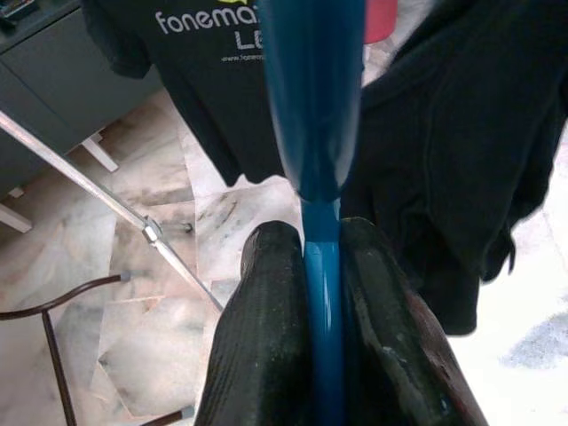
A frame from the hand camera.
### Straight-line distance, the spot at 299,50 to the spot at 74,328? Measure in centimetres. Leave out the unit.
126.1

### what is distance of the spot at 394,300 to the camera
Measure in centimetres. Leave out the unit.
6.2

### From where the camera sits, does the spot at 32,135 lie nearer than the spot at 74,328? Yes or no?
yes

